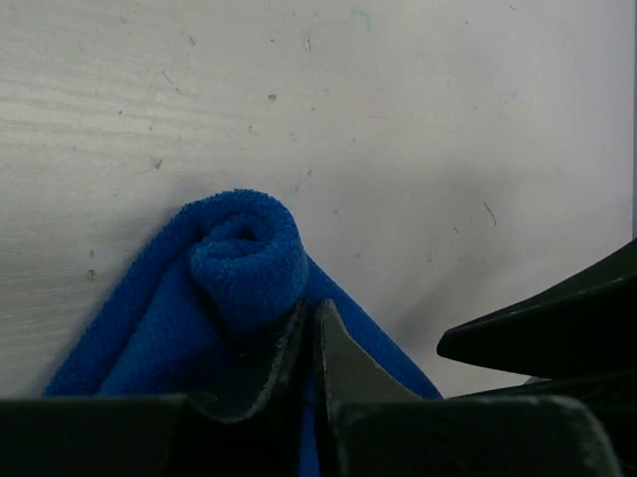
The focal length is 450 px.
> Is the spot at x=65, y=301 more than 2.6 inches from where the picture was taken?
yes
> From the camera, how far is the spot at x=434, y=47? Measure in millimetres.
231 millimetres
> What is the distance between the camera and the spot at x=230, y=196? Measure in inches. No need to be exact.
5 inches
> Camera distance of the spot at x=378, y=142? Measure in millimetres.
201 millimetres
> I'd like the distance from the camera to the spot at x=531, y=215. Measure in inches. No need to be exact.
13 inches
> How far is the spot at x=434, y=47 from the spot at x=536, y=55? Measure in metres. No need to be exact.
0.15 metres
